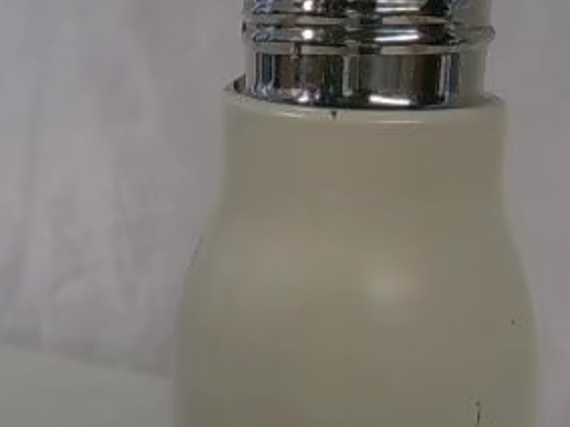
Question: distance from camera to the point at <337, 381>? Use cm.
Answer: 12.1 cm.

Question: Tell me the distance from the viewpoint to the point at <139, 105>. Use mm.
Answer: 567 mm.

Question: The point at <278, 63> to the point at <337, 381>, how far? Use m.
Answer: 0.050 m.

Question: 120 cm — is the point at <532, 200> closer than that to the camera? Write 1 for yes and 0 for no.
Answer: 1

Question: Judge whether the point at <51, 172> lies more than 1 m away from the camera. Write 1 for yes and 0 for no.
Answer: 0

